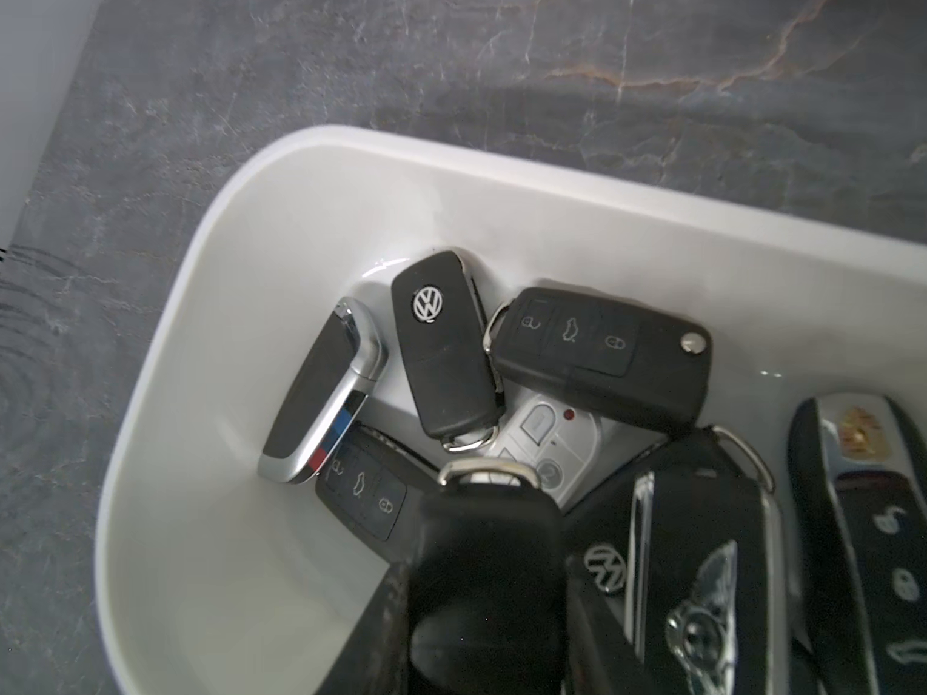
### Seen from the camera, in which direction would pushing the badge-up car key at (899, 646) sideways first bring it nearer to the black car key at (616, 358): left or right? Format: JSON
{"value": "left"}

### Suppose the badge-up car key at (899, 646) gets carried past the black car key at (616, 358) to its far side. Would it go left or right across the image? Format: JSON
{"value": "left"}

